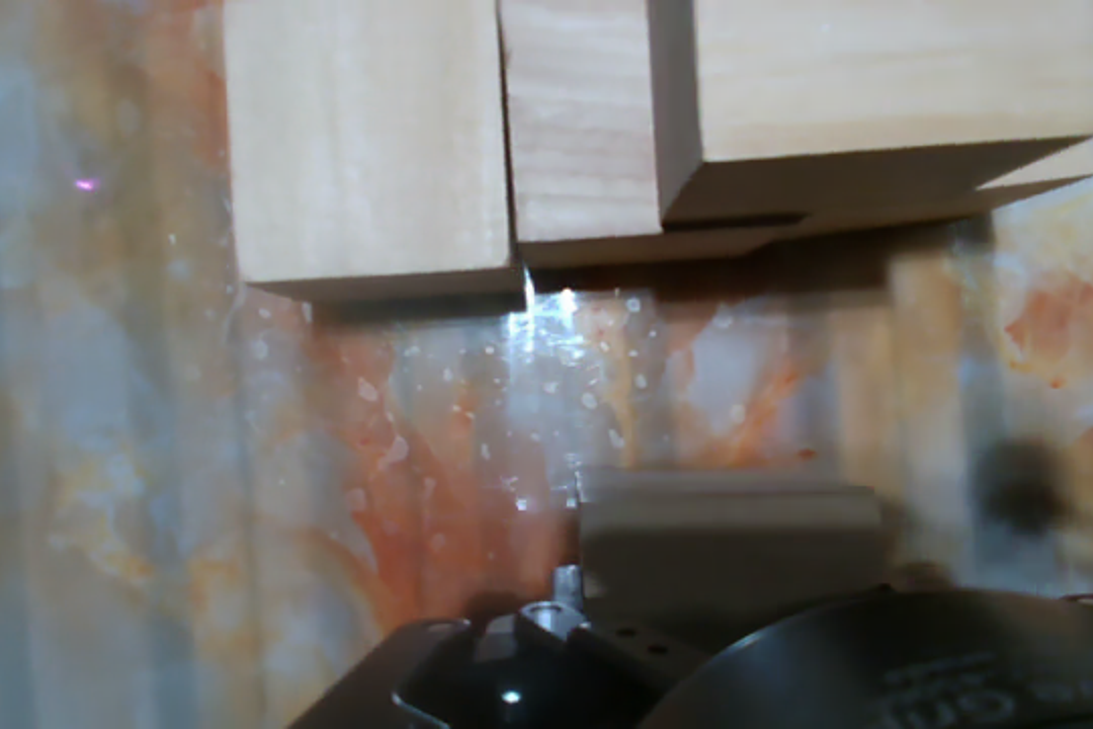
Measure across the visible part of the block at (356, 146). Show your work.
Physical size ≈ 5.8 cm
Edge pixels: (232, 154), (503, 138)
Size in pixels = √((503 − 232)² + (154 − 138)²) = 271 px
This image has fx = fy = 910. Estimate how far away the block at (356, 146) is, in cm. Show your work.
Depth = focal length × physical size / size in pixels = 910 × 5.8 / 271 = 19.5 cm
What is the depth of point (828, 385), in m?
0.253
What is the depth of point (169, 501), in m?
0.253
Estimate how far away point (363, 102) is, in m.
0.195
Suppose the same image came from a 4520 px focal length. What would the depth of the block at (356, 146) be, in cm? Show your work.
Depth = focal length × physical size / size in pixels = 4520 × 5.8 / 271 = 96.7 cm
